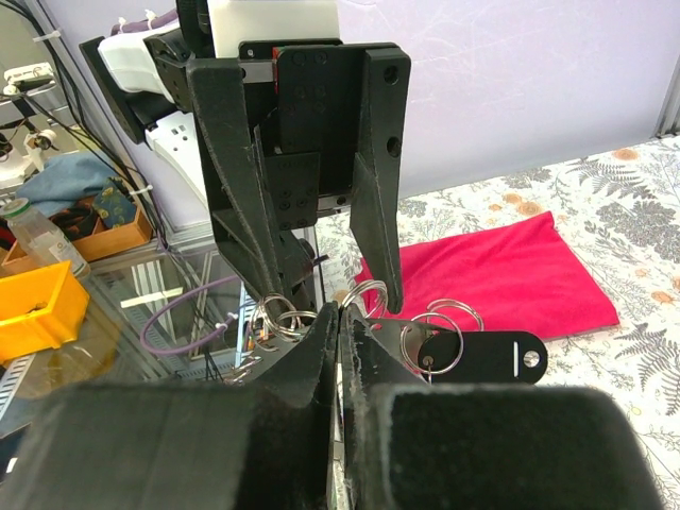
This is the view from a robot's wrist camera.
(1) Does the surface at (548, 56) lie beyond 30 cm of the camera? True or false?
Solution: true
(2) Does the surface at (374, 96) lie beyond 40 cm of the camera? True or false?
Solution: false
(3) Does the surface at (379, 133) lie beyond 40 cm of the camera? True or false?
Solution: false
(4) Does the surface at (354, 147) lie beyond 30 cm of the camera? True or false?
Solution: false
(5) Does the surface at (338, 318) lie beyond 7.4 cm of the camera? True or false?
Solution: true
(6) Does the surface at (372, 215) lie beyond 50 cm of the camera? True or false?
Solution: false
